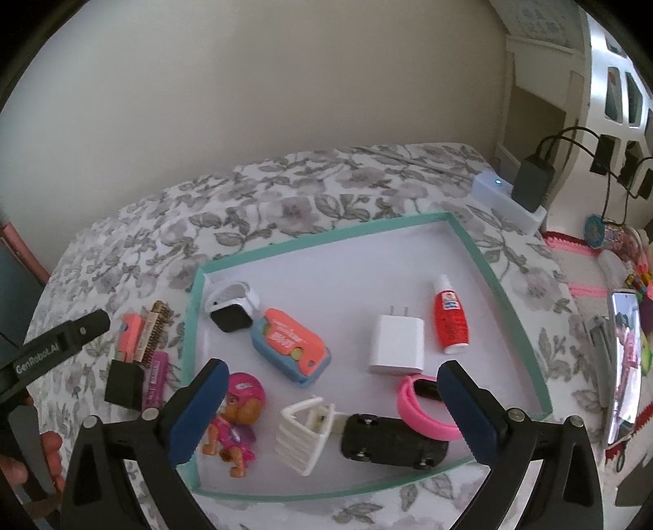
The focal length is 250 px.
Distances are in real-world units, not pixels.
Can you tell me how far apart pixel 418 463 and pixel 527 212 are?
0.315 meters

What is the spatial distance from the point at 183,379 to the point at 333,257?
0.193 metres

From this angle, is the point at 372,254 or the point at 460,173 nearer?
the point at 372,254

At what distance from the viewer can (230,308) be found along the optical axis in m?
0.213

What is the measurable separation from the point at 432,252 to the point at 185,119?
0.555m

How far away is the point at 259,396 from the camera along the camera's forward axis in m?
0.171

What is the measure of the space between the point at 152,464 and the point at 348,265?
239 millimetres

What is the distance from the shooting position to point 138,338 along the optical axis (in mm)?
235

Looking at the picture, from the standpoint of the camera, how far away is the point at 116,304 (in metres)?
0.293

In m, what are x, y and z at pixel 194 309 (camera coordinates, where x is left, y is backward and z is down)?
(0.140, -0.232, 0.023)

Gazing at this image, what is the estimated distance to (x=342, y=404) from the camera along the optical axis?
0.184 meters

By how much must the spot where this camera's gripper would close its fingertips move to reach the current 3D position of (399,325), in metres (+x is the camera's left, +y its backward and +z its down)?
(-0.051, -0.057, -0.007)

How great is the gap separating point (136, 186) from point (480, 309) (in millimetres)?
790

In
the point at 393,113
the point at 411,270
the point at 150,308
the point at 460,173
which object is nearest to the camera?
the point at 411,270

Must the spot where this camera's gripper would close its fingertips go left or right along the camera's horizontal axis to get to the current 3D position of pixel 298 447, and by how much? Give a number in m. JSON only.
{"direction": "left", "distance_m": 0.021}

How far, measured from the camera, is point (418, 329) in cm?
18.3

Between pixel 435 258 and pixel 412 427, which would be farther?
pixel 435 258

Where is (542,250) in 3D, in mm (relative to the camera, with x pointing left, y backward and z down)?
(-275, -238, -47)

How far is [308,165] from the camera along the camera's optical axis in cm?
40.6

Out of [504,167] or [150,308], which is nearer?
[150,308]

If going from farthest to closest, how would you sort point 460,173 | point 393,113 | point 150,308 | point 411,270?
point 393,113
point 460,173
point 150,308
point 411,270

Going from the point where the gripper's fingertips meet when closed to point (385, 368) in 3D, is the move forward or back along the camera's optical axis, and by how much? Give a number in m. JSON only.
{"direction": "forward", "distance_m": 0.047}

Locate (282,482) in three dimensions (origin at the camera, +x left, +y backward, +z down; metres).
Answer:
(0.038, -0.151, 0.153)

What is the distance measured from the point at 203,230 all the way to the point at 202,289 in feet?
0.461

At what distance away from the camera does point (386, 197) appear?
31.2 cm

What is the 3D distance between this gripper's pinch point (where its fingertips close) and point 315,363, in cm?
6.0

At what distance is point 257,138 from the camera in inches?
17.54
